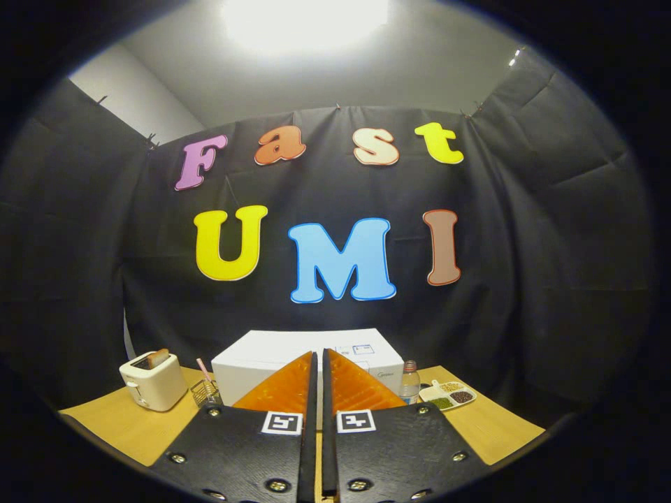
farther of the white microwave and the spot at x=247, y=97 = The spot at x=247, y=97
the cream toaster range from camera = 33.9 centimetres
